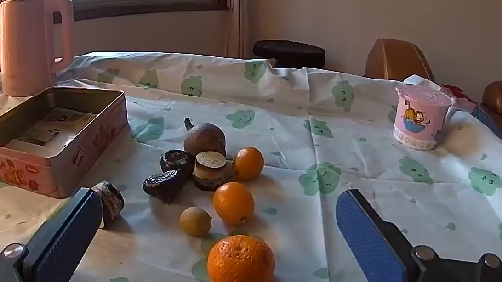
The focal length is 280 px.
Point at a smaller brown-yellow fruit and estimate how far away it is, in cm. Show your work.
Pixel: (195, 221)
Opposite edges: (179, 216), (210, 227)
Size in pixels = sqrt((210 - 179)^2 + (227 - 216)^2) = 33 px
True size ≈ 2.6 cm
Distance = focal length * true size / size in pixels = 280 * 2.6 / 33 = 22.1 cm
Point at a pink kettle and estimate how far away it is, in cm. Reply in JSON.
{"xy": [36, 45], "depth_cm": 48.6}
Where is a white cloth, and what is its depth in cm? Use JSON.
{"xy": [306, 275], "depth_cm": 17.9}
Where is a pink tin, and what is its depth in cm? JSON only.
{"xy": [54, 142], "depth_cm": 34.0}
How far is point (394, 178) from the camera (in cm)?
29.7
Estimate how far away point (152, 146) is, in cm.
35.3
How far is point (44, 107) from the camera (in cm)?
40.5
